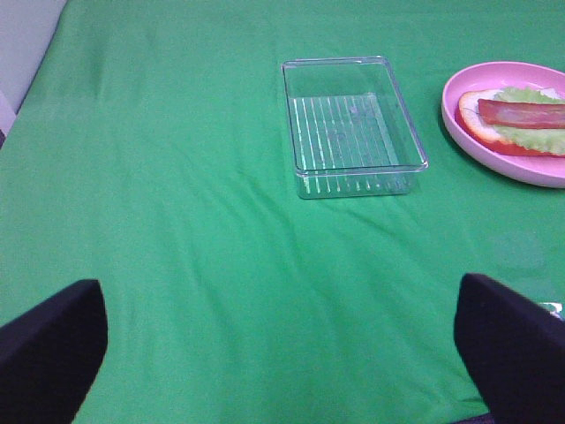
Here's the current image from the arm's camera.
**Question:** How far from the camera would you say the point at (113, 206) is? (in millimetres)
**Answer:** About 456 mm from the camera.

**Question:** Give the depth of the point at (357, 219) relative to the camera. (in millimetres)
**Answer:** 448 mm from the camera.

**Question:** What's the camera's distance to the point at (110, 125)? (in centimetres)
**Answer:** 53.5 cm from the camera.

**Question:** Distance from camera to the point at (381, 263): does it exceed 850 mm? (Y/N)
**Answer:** N

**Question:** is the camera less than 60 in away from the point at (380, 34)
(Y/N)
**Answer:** Y

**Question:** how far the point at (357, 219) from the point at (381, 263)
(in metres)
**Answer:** That's roughly 0.054 m.

